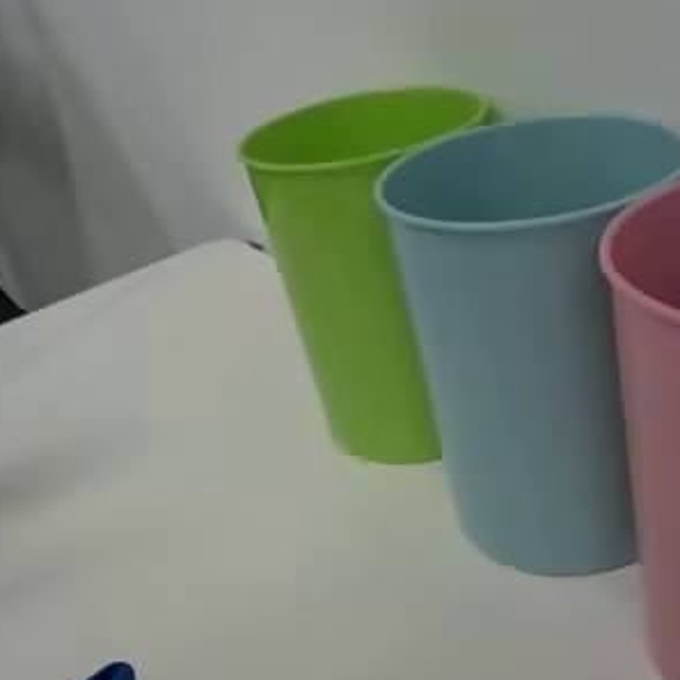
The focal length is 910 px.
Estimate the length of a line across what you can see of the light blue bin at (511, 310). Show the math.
Real size ≈ 25.8 cm
Opposite edges: (480, 548), (542, 120)
Size in pixels = √((542 − 480)² + (548 − 120)²) = 432 px
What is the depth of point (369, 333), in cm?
58.4
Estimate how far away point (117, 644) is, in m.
0.54
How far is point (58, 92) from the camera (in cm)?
141.5
